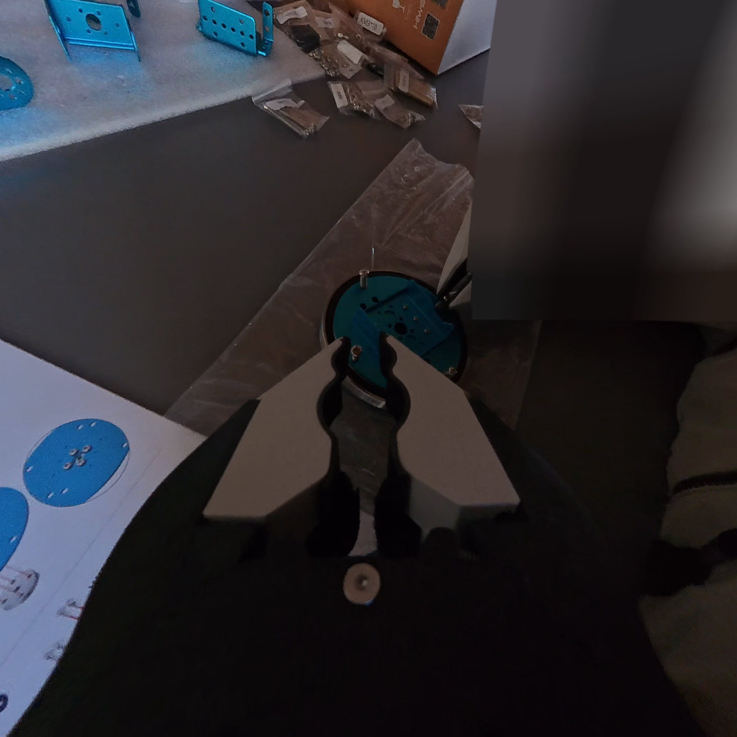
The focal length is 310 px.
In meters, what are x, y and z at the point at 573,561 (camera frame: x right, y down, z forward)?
(0.037, 0.035, 0.056)

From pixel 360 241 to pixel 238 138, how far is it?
12.1cm

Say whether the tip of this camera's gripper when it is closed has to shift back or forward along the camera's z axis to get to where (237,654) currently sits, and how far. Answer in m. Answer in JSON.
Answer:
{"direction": "back", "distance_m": 0.110}

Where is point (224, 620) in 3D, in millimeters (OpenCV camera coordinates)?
(-21, 37, 45)

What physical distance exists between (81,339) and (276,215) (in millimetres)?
135

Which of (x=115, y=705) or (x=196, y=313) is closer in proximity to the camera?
(x=115, y=705)

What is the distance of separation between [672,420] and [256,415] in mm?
316

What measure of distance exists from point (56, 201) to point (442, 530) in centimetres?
25.6

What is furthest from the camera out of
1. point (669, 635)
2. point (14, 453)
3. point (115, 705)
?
point (669, 635)

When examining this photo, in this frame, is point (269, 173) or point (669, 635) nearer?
point (669, 635)

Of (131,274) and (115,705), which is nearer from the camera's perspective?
(115,705)

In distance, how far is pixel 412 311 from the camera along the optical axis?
0.191 m

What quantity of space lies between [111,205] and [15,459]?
145mm

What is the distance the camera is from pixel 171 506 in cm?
6.5

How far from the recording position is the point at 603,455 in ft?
0.700

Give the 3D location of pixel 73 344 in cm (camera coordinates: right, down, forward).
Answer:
(-14.3, -1.2, 15.0)

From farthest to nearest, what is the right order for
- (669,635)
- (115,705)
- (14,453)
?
1. (669,635)
2. (14,453)
3. (115,705)

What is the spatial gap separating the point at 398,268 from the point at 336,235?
0.166 feet

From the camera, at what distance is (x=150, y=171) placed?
19.9 centimetres

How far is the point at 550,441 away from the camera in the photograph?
0.206 metres

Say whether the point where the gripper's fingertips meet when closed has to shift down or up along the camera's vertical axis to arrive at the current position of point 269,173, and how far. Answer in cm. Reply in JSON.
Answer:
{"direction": "up", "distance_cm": 12.9}

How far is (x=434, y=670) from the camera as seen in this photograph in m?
0.041

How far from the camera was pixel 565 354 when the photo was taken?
0.240 m

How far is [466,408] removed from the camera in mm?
92

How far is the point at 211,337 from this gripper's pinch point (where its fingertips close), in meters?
0.088

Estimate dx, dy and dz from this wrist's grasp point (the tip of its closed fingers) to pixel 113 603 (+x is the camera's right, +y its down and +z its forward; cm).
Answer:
(-4.2, 5.3, -10.2)

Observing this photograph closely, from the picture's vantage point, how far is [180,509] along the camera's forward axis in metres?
0.064
